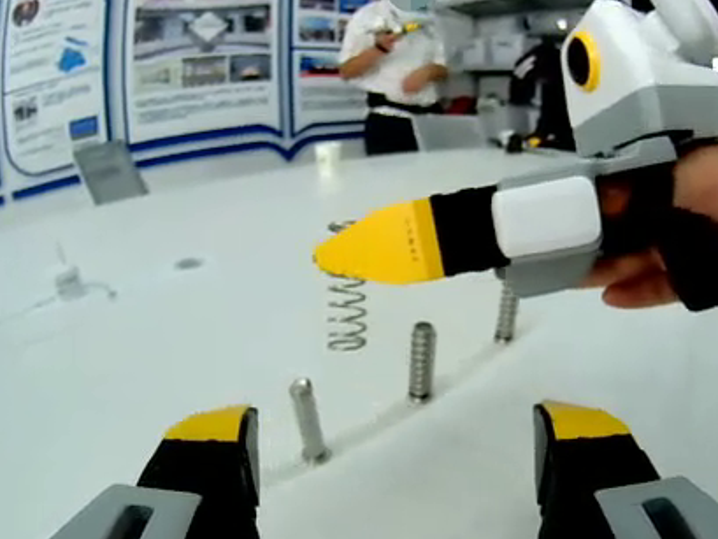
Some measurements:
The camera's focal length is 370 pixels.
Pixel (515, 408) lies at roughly 21.8 centimeters from the camera.
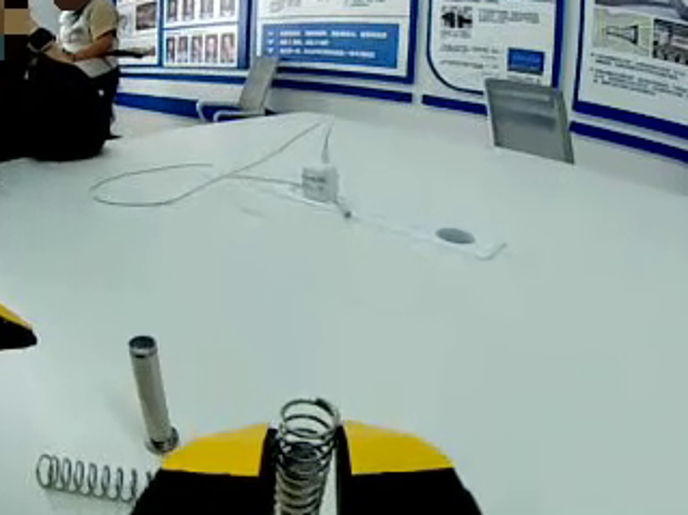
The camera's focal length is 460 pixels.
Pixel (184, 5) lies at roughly 299.5 centimeters from the camera.
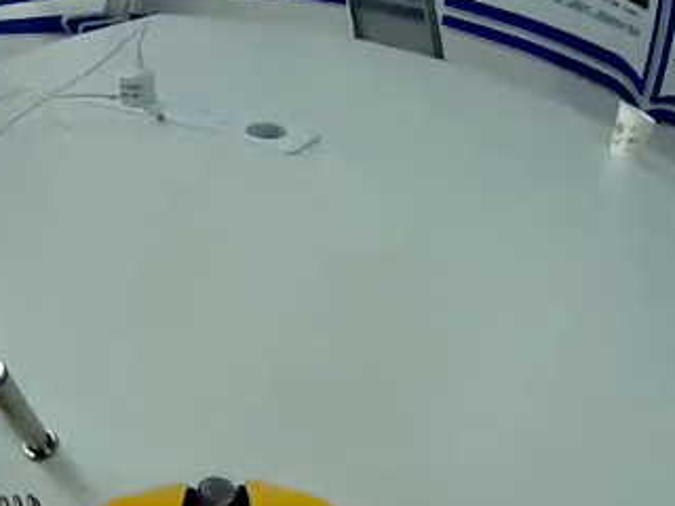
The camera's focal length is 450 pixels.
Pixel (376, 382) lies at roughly 21.4 centimeters from the camera.
